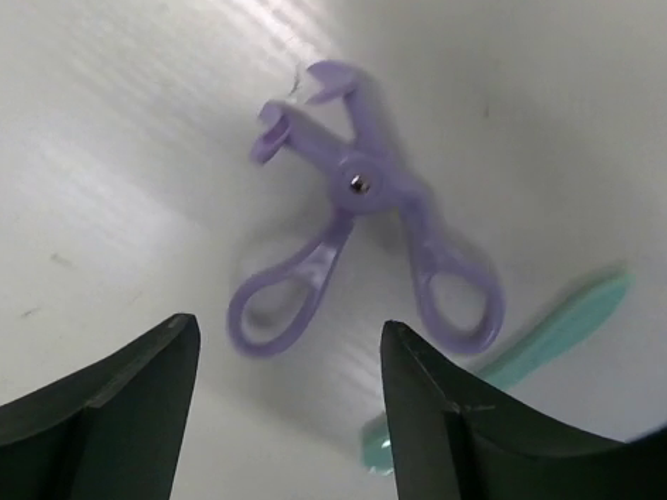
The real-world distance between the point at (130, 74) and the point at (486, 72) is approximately 9.8 centimeters.
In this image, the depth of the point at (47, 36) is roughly 15.3 centimeters.
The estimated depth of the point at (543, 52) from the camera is 14.8 centimeters.
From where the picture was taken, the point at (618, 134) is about 15.5 centimeters away.
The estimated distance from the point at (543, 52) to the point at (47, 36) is 13.6 centimeters.
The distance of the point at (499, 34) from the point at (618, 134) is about 4.3 centimeters.
